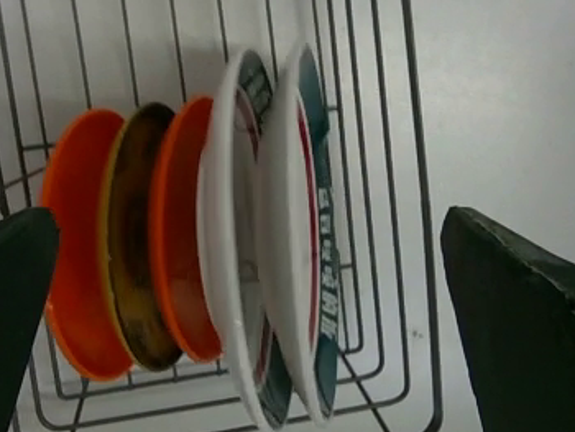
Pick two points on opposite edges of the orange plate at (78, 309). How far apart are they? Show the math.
Real size ≈ 13.0 cm
Opposite edges: (80, 116), (89, 378)
Size in pixels = √((89 - 80)² + (378 - 116)²) = 262 px
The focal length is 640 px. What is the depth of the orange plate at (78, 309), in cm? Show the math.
Distance from the camera = focal length · real size / size in pixels = 640 · 13.0 / 262 = 31.8 cm
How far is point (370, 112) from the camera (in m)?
0.45
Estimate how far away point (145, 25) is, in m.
0.42
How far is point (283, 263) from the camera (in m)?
0.26
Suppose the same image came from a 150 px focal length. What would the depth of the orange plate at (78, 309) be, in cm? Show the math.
Distance from the camera = focal length · real size / size in pixels = 150 · 13.0 / 262 = 7.4 cm
